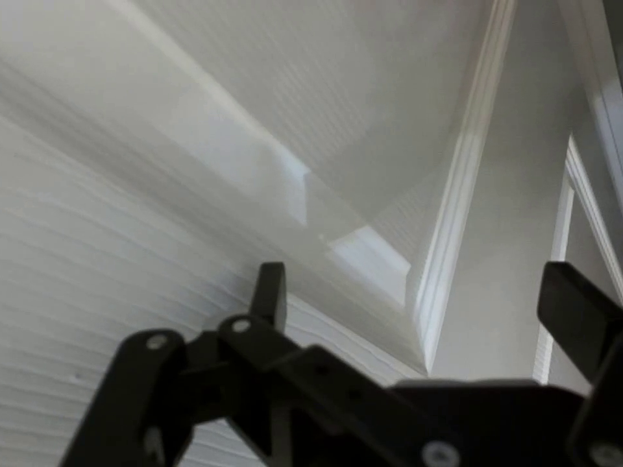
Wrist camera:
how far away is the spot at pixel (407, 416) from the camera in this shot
approx. 0.076 meters
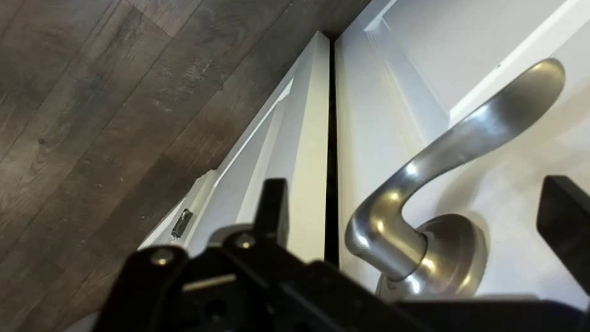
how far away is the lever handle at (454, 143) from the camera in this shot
approx. 0.198 meters
